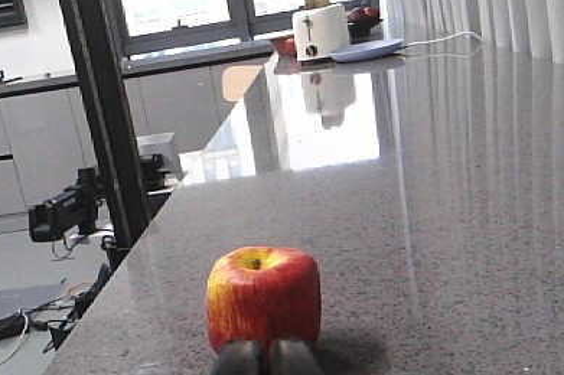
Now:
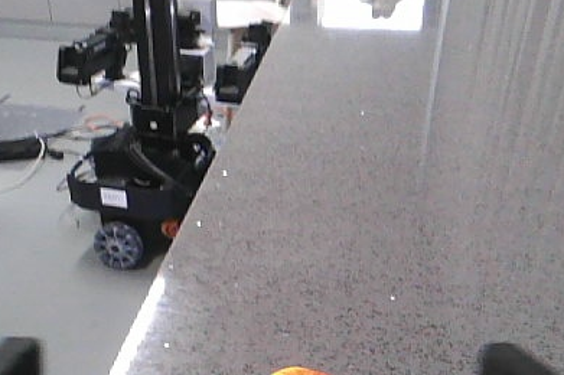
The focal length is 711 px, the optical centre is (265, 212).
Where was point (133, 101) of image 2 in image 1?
[108, 246]
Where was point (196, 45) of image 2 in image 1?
[163, 185]
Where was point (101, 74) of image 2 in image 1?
[75, 230]
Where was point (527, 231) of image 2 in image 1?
[486, 178]
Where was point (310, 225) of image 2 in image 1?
[270, 215]
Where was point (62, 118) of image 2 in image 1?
[45, 294]
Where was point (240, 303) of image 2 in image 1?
[202, 272]
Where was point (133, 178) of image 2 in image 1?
hidden
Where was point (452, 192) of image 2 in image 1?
[407, 171]
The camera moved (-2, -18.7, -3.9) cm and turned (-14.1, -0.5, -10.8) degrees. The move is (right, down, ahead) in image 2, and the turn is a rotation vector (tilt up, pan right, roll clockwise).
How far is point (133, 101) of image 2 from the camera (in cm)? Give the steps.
Match in image 1: (108, 246)
Lens distortion: small
With the camera's turn undone = (108, 246) rotated by (14.1, 0.5, 10.8) degrees = (124, 40)
Parallax in y = 40 − 101 = -61 px
Pixels from centre = 40 − 212 = -172 px
Depth = (focal length × move down − pixels from centre × move ahead) ÷ parallax = (711 × (-18.7) − (-172) × (-3.9)) ÷ (-61) = (-13295.7 − 670.8) ÷ (-61) = -13966.5 ÷ (-61) = 229.0 cm
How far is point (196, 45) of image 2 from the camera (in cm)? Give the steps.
Match in image 1: (163, 185)
Lens distortion: small
With the camera's turn undone = (163, 185) rotated by (14.1, 0.5, 10.8) degrees = (189, -14)
Parallax in y = -14 − 45 = -59 px
Pixels from centre = -14 − 212 = -226 px
Depth = (focal length × move down − pixels from centre × move ahead) ÷ parallax = (711 × (-18.7) − (-226) × (-3.9)) ÷ (-59) = (-13295.7 − 881.4) ÷ (-59) = -14177.1 ÷ (-59) = 240.3 cm
